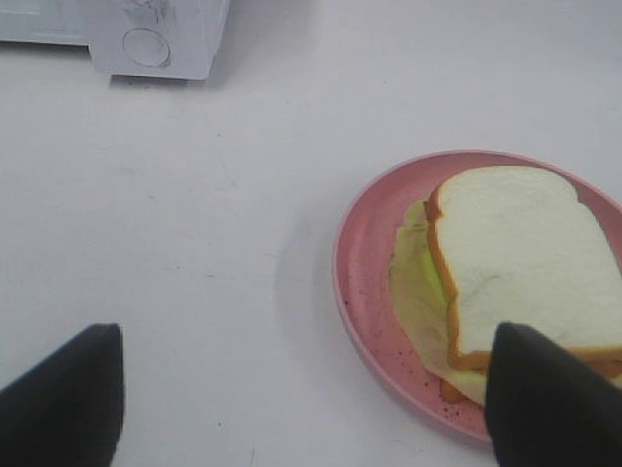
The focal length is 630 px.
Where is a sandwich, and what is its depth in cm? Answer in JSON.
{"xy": [503, 244], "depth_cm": 37.1}
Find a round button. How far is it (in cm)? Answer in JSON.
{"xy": [147, 48], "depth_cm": 49.4}
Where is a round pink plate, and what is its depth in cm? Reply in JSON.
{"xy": [363, 248], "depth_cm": 42.1}
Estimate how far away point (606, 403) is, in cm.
8.8
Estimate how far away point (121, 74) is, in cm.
51.5
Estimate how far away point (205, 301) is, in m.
0.405
